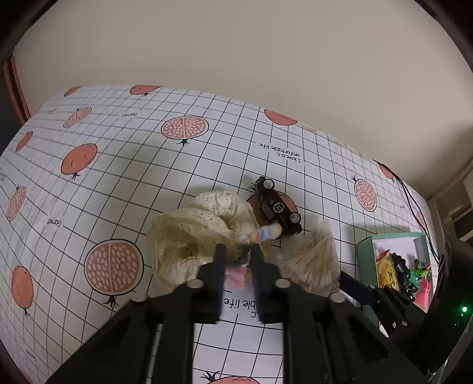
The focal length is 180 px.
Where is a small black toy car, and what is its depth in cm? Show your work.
Position in the image: (273, 208)
Endpoints: (256, 181), (295, 234)
Size in pixels = √((295 - 256)² + (234 - 181)²) = 66 px
Real size ≈ 6.7 cm
Distance from the camera = focal length · real size / size in pixels = 180 · 6.7 / 66 = 18.3 cm
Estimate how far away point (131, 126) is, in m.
0.234
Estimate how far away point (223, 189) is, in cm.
20.8
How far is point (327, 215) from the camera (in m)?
0.220
